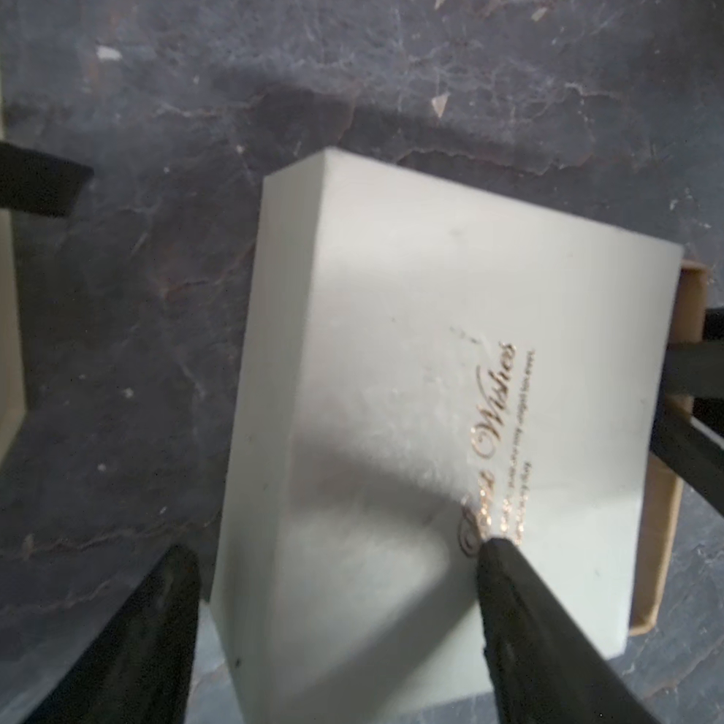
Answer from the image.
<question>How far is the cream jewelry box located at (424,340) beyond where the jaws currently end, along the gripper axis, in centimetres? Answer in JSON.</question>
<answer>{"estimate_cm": 1.3}</answer>
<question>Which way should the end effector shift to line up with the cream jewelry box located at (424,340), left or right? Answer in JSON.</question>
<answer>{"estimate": "right"}</answer>
